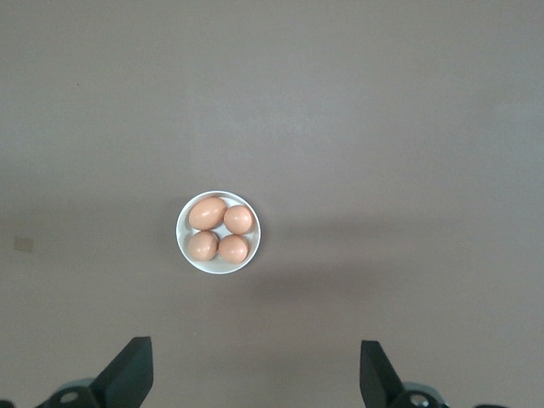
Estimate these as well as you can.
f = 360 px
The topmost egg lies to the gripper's left.
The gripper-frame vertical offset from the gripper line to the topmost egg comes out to 25 millimeters up.
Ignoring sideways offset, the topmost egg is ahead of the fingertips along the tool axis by 350 millimeters.
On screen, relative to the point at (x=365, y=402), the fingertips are higher.
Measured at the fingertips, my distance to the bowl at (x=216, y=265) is 367 millimeters.
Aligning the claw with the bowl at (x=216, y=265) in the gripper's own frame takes 83 millimeters left and 50 millimeters down.
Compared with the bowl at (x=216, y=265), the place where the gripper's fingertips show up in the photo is lower.
